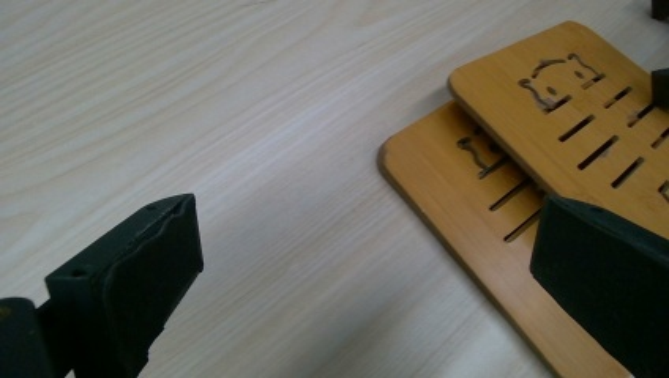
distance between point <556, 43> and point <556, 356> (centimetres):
17.6
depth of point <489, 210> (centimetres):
16.5
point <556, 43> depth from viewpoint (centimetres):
20.6
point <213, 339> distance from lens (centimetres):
13.9
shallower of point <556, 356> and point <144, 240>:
point <144, 240>
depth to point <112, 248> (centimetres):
6.3
